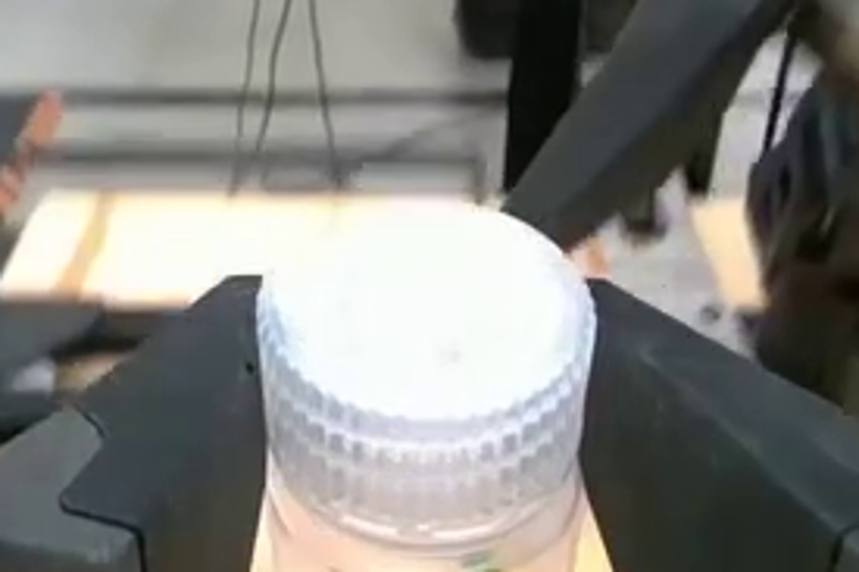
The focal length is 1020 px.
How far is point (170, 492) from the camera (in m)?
0.067
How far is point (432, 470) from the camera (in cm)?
8.7
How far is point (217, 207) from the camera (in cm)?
55.7
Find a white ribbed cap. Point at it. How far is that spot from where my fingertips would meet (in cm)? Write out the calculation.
Where the fingertips would meet: at (414, 339), depth ≈ 11.0 cm
White ribbed cap: at (426, 323), depth ≈ 8.9 cm
Forward = object depth - fingertip depth = 8.9 - 11.0 = -2.1 cm
Right of the fingertips ≈ -0.1 cm
Down from the fingertips ≈ -0.5 cm
Distance = √(forward² + right² + down²) = √((-2.1)² + (-0.1)² + (-0.5)²) = 2.2 cm
